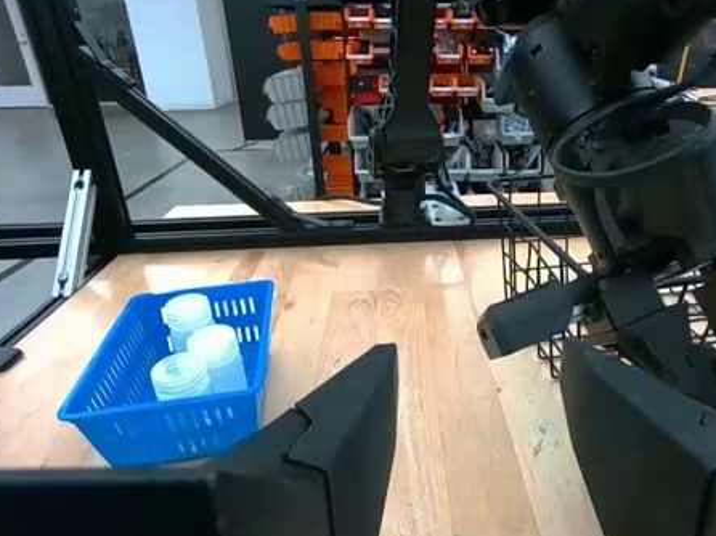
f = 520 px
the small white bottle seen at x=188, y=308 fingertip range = 33.8 cm
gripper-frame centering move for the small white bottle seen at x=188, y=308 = 19.1 cm left / 10.6 cm down
